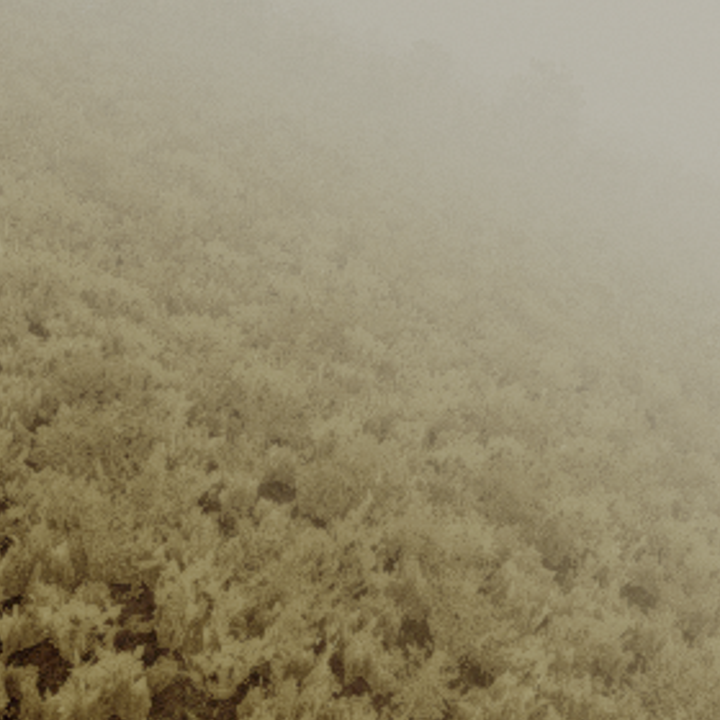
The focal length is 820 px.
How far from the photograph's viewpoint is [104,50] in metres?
19.7

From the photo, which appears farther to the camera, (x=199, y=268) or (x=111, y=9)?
(x=111, y=9)

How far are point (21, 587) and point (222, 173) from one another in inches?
333

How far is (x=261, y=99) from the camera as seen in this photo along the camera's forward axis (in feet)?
66.9

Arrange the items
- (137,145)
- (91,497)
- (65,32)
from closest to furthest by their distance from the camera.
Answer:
(91,497), (137,145), (65,32)

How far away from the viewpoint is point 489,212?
1907cm

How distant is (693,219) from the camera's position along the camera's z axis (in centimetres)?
2901

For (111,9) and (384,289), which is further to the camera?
(111,9)

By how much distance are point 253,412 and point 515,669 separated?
3318mm

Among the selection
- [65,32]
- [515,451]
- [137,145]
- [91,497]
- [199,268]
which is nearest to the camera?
[91,497]

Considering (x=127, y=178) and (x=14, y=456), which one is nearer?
(x=14, y=456)

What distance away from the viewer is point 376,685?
5.26m

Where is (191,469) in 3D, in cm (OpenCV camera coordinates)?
(-114, 78, 619)

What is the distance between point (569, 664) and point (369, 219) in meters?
9.13

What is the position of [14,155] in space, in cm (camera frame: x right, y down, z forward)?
(-416, -255, 1128)

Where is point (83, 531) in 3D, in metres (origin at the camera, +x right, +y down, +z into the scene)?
(-1.62, 1.04, 5.41)

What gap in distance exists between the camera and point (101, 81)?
1571 centimetres

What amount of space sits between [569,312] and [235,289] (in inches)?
209

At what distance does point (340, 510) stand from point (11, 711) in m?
2.59

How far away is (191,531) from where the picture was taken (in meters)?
6.02

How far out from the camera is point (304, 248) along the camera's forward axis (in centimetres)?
1182

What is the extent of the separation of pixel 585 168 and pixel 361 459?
23.5m

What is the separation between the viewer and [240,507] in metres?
6.68
